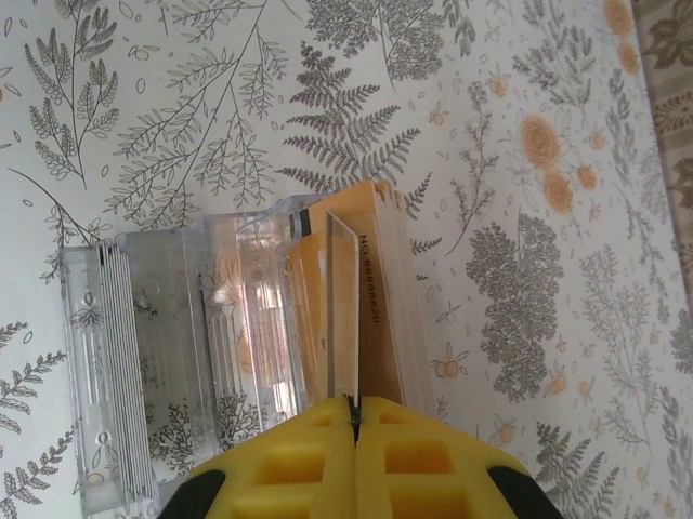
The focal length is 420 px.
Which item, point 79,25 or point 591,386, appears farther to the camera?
point 591,386

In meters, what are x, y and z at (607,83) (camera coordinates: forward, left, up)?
(0.368, -0.228, 0.155)

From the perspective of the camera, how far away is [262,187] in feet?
0.747

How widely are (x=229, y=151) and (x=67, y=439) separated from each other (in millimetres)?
152

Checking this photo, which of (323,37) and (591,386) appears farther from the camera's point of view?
(591,386)

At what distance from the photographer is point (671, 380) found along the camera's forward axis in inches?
13.92

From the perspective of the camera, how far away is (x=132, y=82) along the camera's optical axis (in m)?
0.207

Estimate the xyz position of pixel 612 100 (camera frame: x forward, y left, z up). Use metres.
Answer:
(0.368, -0.231, 0.140)

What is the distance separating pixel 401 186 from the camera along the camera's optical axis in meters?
0.264

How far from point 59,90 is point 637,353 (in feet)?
1.394

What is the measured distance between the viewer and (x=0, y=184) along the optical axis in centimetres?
18.0

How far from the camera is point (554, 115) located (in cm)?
33.4

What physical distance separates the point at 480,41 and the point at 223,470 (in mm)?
334

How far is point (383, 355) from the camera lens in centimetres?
11.5

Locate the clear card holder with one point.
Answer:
[162, 324]

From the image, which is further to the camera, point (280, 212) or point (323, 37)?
point (323, 37)

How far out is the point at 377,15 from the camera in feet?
0.899

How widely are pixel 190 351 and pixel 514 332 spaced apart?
208mm

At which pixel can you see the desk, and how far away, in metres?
(541, 324), 0.299 metres
